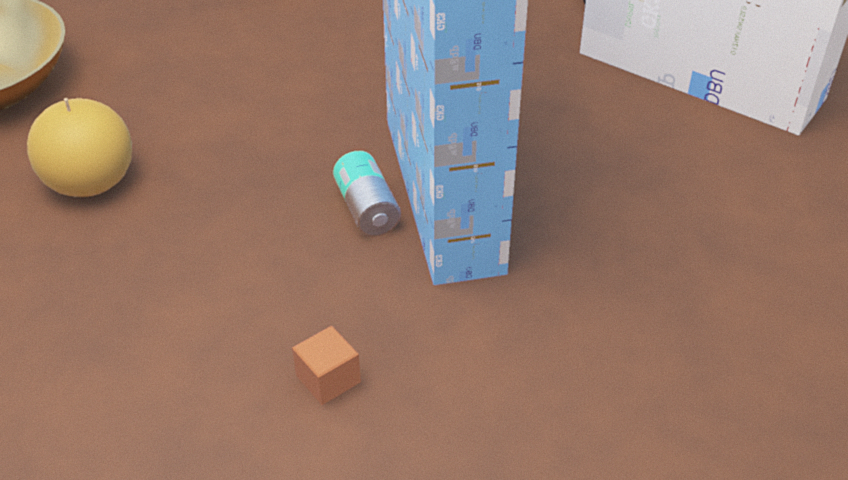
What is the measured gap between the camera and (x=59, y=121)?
73.4 cm

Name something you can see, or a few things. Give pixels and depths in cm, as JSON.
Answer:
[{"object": "battery", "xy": [366, 194], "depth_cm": 72.9}]

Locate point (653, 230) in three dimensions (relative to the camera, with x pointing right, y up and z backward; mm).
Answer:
(169, 7, -747)

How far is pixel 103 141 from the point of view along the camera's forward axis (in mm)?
738

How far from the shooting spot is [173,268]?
0.721 m

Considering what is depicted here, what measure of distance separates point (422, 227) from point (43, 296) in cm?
26.7

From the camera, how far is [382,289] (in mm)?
705

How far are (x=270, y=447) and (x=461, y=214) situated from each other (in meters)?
0.191

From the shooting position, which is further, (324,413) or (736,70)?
(736,70)

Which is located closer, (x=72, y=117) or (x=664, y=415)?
(x=664, y=415)

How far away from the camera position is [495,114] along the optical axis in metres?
0.614

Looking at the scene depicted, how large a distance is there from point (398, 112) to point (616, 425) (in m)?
0.288

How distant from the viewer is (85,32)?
3.094 feet

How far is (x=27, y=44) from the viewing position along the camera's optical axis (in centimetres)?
90.3

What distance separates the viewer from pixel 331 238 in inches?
29.22

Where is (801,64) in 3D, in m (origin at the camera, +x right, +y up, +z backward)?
(0.293, 0.136, -0.789)

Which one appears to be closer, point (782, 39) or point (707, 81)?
point (782, 39)

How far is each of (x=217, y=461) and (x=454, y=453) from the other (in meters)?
0.141
